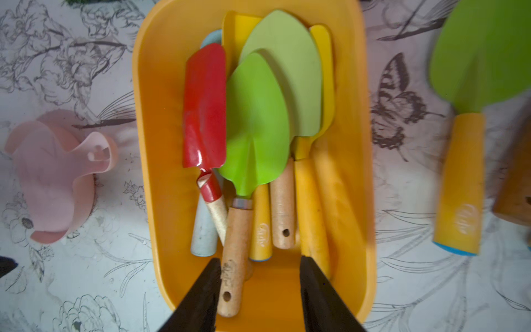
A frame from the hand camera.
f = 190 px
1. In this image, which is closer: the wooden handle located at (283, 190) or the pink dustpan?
the wooden handle
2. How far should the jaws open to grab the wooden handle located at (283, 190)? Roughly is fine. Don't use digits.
two centimetres
